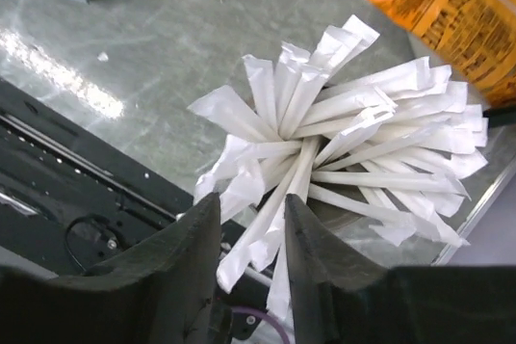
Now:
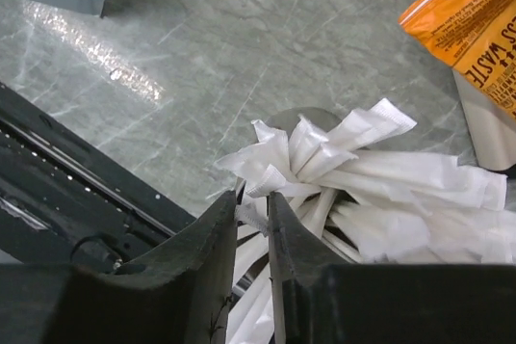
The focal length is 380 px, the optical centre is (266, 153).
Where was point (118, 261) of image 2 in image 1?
[113, 240]
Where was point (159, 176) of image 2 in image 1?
[149, 153]
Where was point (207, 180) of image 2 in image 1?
[195, 154]
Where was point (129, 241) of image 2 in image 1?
[121, 219]
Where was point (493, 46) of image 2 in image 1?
[443, 12]
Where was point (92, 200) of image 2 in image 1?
[83, 182]
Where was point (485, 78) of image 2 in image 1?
[438, 40]
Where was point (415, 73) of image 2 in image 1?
[378, 45]
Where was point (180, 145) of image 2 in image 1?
[168, 121]
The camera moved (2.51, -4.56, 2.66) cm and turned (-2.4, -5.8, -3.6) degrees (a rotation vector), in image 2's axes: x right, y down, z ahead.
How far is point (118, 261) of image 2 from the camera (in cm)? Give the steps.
Match in image 1: (113, 240)
Lens distortion: small
Without the rotation = (113, 240) rotated by (2.4, 5.8, 3.6) degrees = (153, 213)
Parallax in y = 213 - 261 = -48 px
Pixels from centre = 213 - 153 = 60 px
Depth = (focal length * move down - pixels from centre * move ahead) / parallax = (380 * (-4.56) - 60 * 2.66) / (-48) = (-1732.8 - 159.6) / (-48) = -1892.4 / (-48) = 39.4 cm
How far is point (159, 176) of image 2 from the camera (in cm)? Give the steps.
Match in image 1: (149, 153)
Lens distortion: small
Without the rotation = (149, 153) rotated by (2.4, 5.8, 3.6) degrees = (191, 131)
Parallax in y = 131 - 176 = -45 px
Pixels from centre = 131 - 153 = -22 px
Depth = (focal length * move down - pixels from centre * move ahead) / parallax = (380 * (-4.56) - (-22) * 2.66) / (-45) = (-1732.8 - (-58.52)) / (-45) = -1674.28 / (-45) = 37.2 cm
